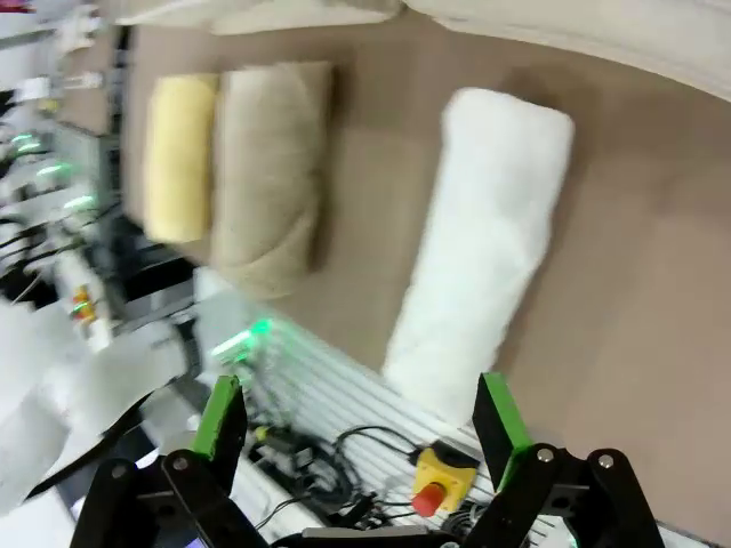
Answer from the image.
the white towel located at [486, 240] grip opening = 7.4 centimetres
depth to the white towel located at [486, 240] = 22.8 centimetres
